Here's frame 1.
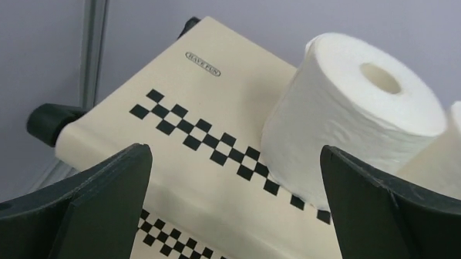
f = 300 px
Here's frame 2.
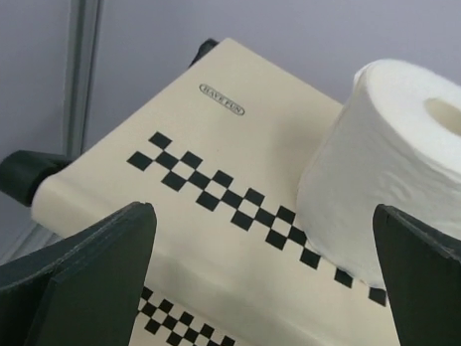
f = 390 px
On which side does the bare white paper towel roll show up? Right
